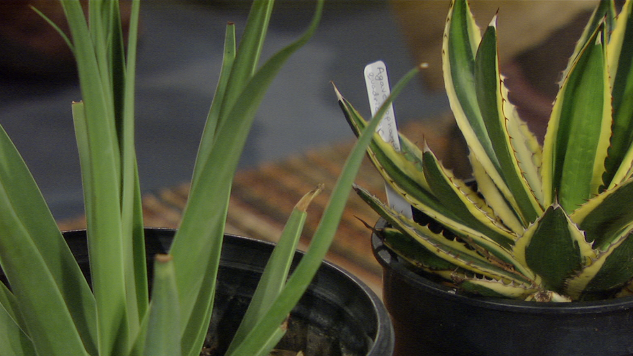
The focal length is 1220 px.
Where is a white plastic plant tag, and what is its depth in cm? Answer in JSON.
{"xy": [385, 124], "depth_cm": 68.2}
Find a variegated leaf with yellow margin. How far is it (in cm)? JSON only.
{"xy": [500, 128], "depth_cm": 61.3}
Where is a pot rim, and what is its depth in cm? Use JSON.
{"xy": [545, 306], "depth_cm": 58.6}
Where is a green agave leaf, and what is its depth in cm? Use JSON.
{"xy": [288, 295], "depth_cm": 47.0}
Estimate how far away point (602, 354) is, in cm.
59.3
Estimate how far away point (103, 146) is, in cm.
47.2
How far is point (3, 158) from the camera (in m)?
0.50
